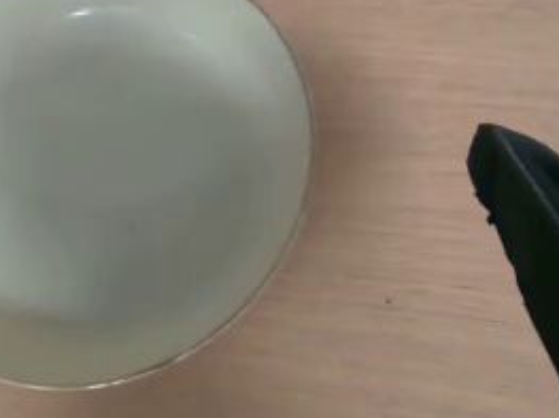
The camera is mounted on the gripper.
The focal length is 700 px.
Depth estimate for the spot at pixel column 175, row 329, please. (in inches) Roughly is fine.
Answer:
I'd say 8 inches.
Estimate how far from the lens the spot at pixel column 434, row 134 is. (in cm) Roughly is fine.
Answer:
Maybe 24 centimeters.
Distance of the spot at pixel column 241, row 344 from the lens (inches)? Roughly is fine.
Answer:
The depth is 9 inches.
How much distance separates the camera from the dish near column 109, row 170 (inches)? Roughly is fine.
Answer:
About 10 inches.
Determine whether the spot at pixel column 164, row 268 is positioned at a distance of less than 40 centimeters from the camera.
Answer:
yes
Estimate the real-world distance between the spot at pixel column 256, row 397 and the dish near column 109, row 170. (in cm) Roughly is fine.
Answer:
approx 9 centimeters
